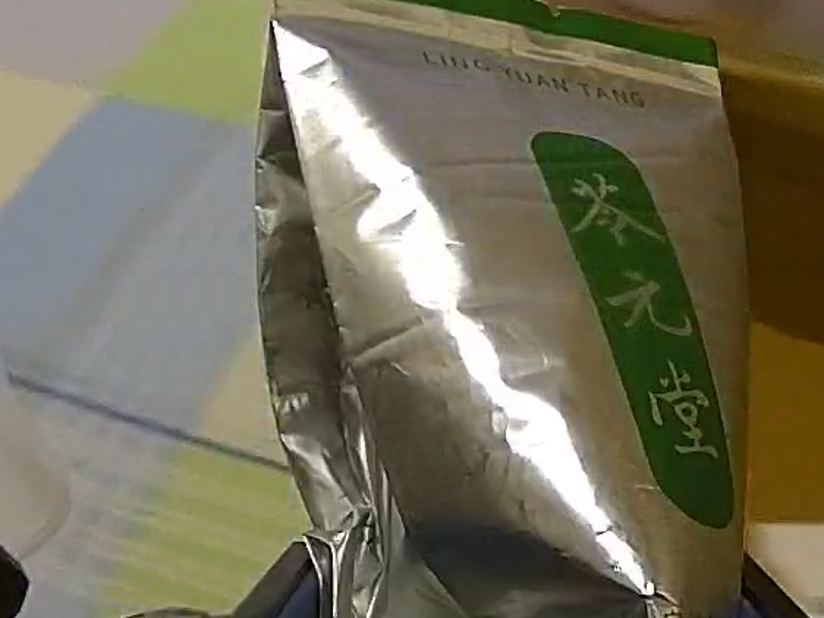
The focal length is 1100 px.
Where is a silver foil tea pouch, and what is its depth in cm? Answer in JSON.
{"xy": [499, 188], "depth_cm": 12.8}
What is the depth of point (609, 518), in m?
0.108
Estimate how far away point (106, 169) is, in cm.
50.2
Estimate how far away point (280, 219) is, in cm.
12.9
